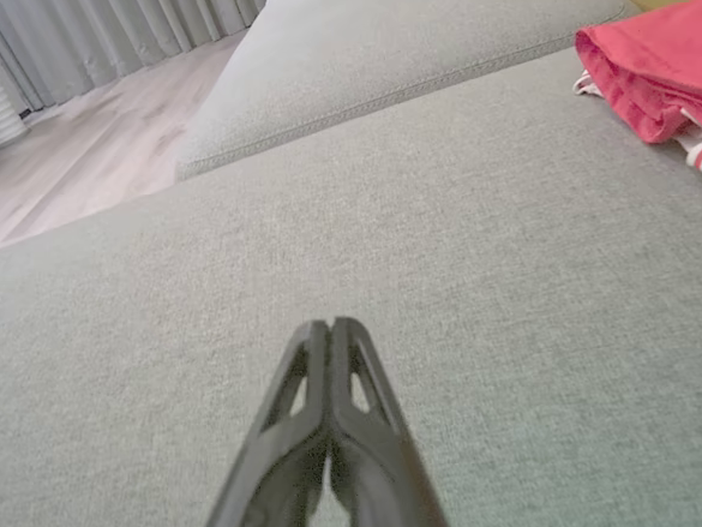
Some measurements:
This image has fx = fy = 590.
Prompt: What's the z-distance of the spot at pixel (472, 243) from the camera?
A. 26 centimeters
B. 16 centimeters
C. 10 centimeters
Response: A. 26 centimeters

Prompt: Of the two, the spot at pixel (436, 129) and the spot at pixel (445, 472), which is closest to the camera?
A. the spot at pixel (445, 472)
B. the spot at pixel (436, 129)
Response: A. the spot at pixel (445, 472)

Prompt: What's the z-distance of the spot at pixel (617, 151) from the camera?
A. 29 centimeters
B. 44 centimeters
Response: A. 29 centimeters

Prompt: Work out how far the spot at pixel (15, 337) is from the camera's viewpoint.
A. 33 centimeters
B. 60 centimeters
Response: A. 33 centimeters

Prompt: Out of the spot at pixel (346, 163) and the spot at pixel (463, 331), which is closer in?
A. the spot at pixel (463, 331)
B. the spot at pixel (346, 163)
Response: A. the spot at pixel (463, 331)

